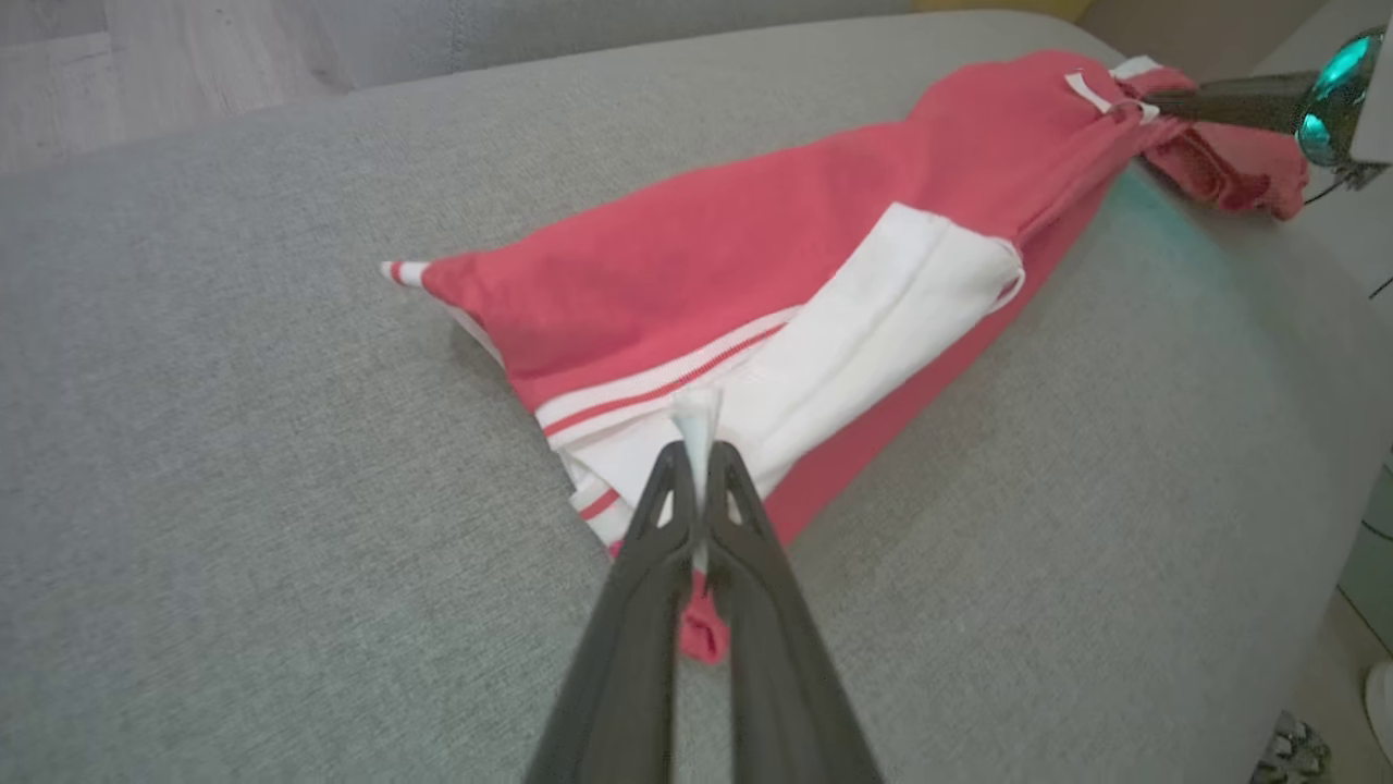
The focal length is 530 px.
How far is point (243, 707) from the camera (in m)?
0.13
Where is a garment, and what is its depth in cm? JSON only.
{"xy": [867, 284], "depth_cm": 13.9}
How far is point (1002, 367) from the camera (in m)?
0.23
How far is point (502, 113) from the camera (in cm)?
25.1
